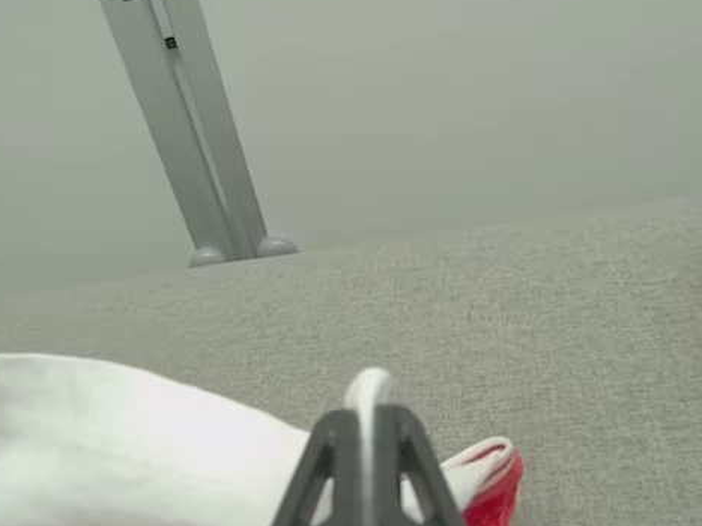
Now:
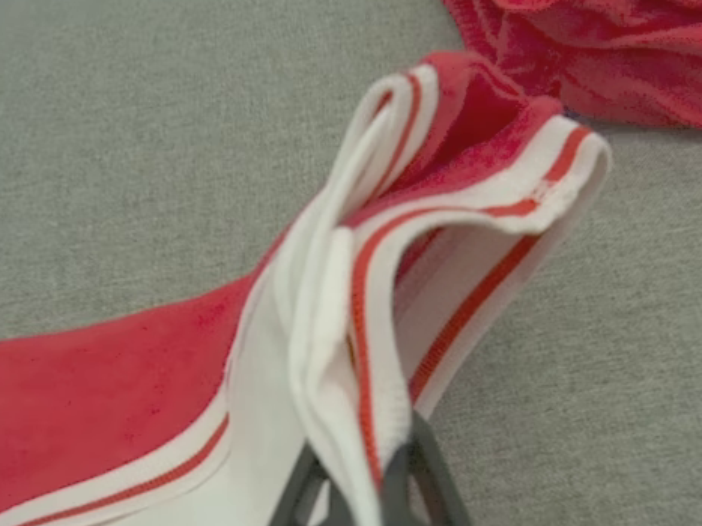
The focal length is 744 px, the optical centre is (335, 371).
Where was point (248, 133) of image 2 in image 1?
[587, 426]
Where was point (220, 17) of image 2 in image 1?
[532, 300]
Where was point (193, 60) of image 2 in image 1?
[512, 342]
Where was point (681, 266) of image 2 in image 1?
out of view
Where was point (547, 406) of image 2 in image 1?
out of view
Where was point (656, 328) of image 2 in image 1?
out of view
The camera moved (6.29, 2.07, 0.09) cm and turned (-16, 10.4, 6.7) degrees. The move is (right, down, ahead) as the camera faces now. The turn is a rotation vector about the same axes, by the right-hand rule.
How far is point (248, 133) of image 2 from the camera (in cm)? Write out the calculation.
In image 1: (587, 426)
Lens distortion: small
Without the rotation = (587, 426) rotated by (16, -10.4, -6.7) degrees = (440, 196)
Shift in x = 440 - 248 = 192 px
Pixels from centre = 440 - 335 = 105 px
Depth = (focal length · move right - pixels from centre · move ahead) / shift = (744 · 6.29 - 105 · 0.09) / 192 = (4679.76 - 9.45) / 192 = 4670.31 / 192 = 24.3 cm
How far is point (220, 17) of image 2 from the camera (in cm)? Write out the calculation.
In image 1: (532, 300)
Lens distortion: small
Without the rotation = (532, 300) rotated by (16, -10.4, -6.7) degrees = (379, 68)
Shift in x = 379 - 220 = 159 px
Pixels from centre = 379 - 335 = 44 px
Depth = (focal length · move right - pixels from centre · move ahead) / shift = (744 · 6.29 - 44 · 0.09) / 159 = (4679.76 - 3.96) / 159 = 4675.8 / 159 = 29.4 cm
